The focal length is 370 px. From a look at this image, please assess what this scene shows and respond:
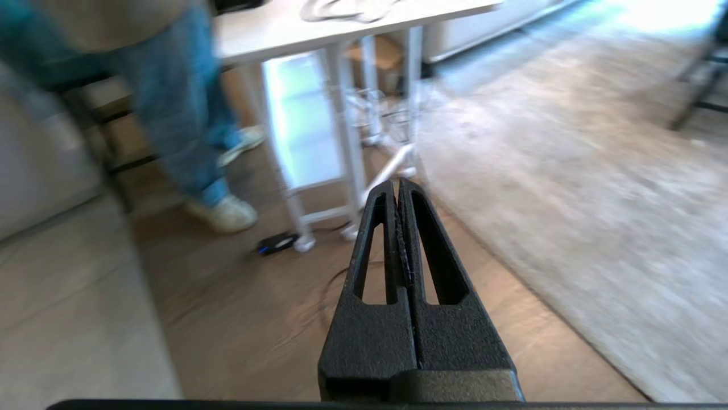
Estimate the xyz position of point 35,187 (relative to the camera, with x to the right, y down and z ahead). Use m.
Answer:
(-1.168, -0.084, 1.298)

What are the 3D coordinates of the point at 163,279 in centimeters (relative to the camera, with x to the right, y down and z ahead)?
(-67.9, 23.1, 124.0)

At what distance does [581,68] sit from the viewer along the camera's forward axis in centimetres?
176.0

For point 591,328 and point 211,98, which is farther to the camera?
point 211,98

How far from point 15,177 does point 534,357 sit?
1.75m

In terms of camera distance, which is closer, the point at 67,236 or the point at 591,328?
the point at 591,328

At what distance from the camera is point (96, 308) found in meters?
1.19

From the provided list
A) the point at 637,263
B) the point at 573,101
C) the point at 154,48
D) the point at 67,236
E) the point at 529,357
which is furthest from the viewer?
the point at 573,101

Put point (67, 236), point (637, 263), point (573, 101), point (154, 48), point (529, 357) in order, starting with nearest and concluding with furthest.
point (154, 48)
point (529, 357)
point (637, 263)
point (67, 236)
point (573, 101)

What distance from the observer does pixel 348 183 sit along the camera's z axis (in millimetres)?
1061

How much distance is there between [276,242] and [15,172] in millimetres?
907

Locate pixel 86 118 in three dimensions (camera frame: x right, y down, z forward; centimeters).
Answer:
(-88.3, -29.3, 115.9)

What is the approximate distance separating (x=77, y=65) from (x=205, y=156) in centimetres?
40.4

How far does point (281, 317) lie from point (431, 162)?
0.82 m

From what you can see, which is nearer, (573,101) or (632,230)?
(632,230)

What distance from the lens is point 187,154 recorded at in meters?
1.13

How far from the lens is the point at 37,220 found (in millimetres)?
1378

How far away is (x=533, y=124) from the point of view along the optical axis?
1.56m

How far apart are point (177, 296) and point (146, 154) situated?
0.66 meters

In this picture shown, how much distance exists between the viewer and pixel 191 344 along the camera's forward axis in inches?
43.30

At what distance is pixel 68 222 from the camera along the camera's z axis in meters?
1.42

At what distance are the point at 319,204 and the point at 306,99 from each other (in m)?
0.38

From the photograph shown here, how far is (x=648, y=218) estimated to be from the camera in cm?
124.2
